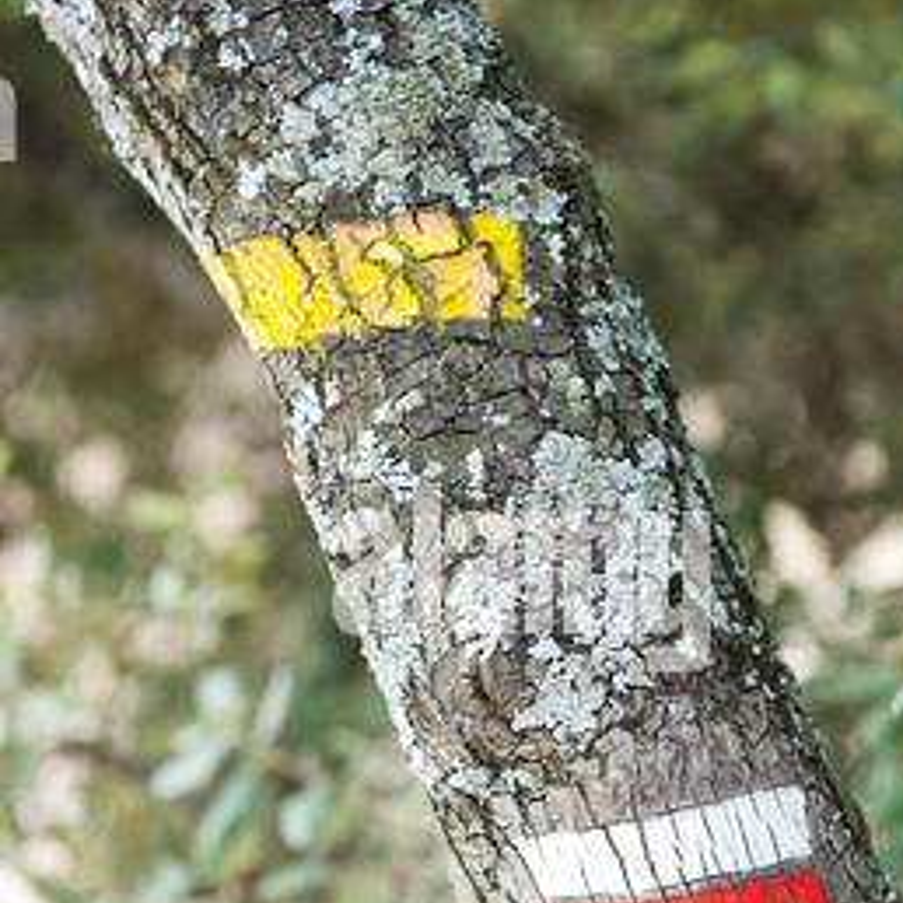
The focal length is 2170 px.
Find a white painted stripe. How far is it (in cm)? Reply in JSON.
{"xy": [670, 848], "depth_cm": 77.6}
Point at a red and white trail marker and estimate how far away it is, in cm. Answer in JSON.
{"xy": [684, 883], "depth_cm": 78.1}
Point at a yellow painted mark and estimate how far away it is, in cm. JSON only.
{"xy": [372, 278], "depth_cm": 76.2}
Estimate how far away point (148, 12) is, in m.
0.773
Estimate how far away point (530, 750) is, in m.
0.768
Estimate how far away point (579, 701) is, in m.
0.763
